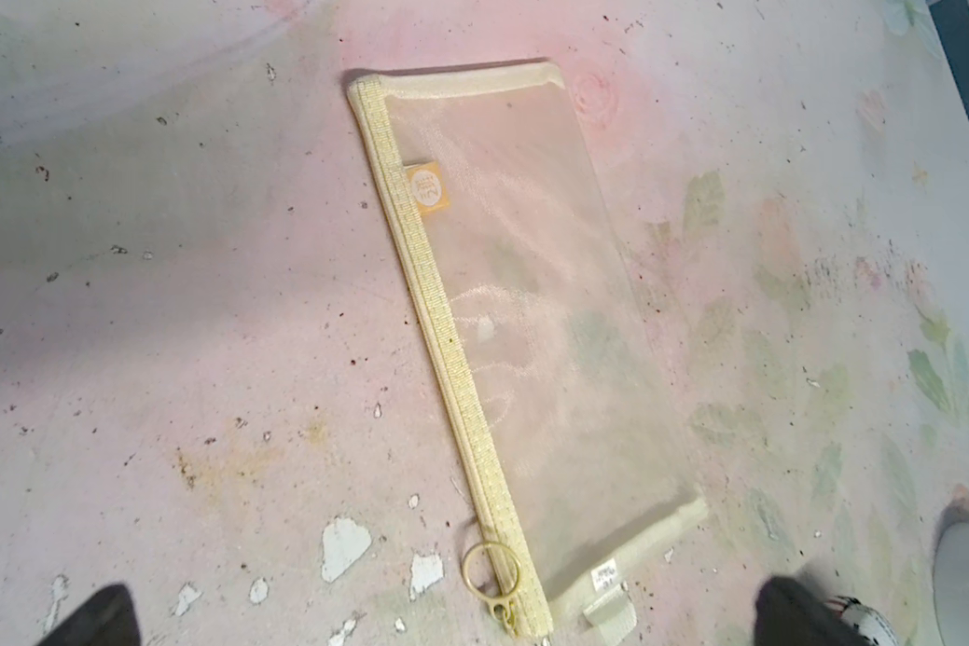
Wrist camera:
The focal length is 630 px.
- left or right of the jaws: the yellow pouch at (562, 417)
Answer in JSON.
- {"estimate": "right"}
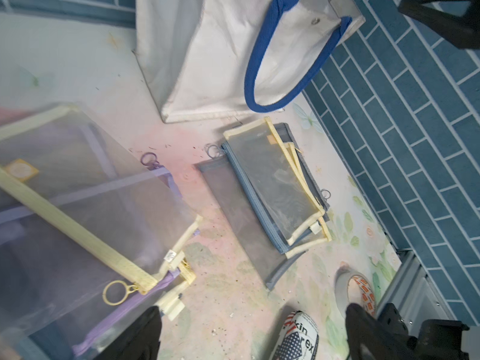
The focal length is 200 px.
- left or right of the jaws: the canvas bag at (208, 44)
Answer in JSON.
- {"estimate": "left"}
